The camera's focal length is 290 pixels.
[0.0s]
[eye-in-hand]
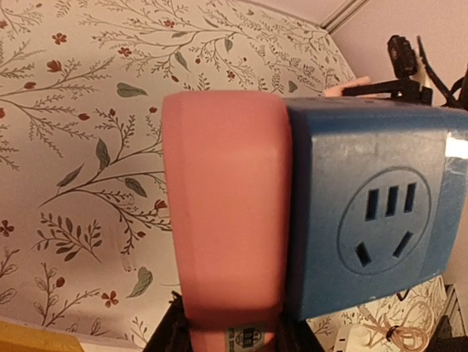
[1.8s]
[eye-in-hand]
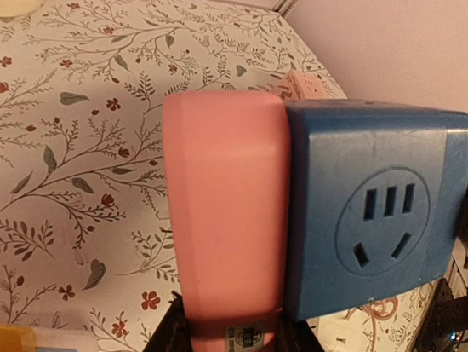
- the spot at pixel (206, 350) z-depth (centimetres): 8.1
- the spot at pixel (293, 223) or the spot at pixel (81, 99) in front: spot at pixel (293, 223)
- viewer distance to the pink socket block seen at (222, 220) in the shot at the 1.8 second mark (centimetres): 6.5
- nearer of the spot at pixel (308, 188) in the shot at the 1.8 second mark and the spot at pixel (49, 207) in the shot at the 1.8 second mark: spot at pixel (308, 188) in the shot at the 1.8 second mark
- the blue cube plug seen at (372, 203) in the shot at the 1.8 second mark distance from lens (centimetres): 6.4
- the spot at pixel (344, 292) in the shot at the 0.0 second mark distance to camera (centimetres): 7.3
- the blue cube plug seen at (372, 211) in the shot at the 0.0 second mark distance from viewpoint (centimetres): 6.6
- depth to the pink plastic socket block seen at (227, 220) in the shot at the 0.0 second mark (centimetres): 6.5
